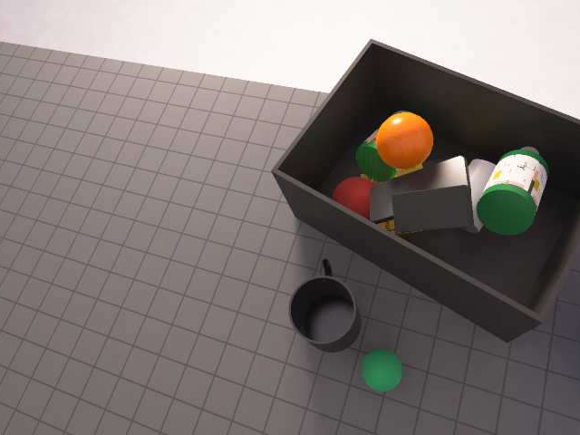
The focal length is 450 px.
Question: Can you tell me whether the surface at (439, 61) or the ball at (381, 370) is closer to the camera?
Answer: ball at (381, 370)

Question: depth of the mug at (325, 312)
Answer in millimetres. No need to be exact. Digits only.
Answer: 701

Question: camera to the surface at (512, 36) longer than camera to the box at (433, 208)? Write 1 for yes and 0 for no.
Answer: 1

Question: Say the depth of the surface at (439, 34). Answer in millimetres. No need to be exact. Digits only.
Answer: 1690

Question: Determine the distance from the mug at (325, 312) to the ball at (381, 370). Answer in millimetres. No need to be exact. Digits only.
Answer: 133

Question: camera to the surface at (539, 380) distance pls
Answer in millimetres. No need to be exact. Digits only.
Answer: 606

